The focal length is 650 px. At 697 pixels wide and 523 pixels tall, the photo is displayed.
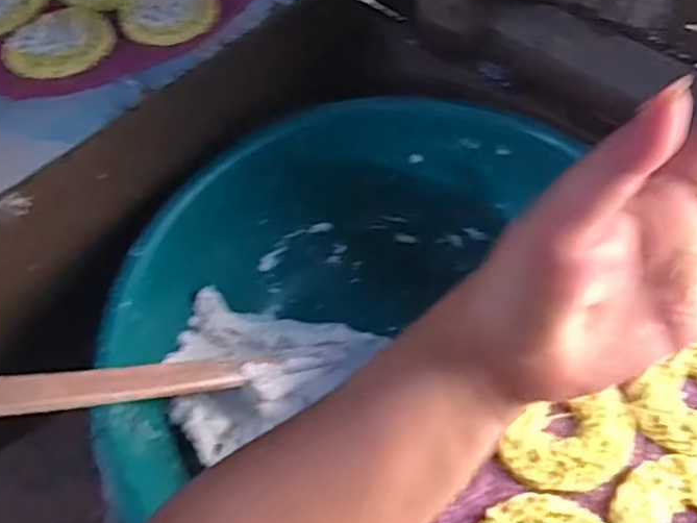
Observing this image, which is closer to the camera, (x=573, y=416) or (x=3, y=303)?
(x=573, y=416)

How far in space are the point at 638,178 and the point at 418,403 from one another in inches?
4.51

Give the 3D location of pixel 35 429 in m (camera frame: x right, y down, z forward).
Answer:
(-0.276, 0.147, 0.597)

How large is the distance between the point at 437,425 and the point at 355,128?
388 mm

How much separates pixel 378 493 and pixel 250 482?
54 mm

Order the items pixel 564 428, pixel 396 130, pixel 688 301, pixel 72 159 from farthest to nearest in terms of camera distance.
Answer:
pixel 396 130 → pixel 72 159 → pixel 564 428 → pixel 688 301

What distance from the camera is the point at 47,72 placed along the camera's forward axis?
0.498 metres

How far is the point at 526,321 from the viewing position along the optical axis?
8.64 inches

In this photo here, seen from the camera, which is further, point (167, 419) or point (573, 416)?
point (167, 419)

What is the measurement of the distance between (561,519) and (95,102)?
1.415 feet

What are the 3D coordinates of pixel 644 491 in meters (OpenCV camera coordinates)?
(0.172, 0.132, 0.382)

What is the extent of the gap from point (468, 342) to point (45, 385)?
11.44 inches

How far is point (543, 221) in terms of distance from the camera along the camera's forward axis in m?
0.207

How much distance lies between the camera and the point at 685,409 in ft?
1.315

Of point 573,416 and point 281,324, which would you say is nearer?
point 573,416

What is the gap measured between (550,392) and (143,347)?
36.3 centimetres

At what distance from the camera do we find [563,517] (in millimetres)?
375

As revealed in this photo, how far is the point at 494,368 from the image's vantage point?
0.771ft

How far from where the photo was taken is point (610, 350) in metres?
0.236

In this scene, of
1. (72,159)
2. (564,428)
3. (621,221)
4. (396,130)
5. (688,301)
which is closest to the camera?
(621,221)

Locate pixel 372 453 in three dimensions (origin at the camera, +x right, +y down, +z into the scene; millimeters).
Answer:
(10, 73, 254)

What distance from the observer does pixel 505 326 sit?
0.742ft

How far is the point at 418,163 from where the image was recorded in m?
0.618
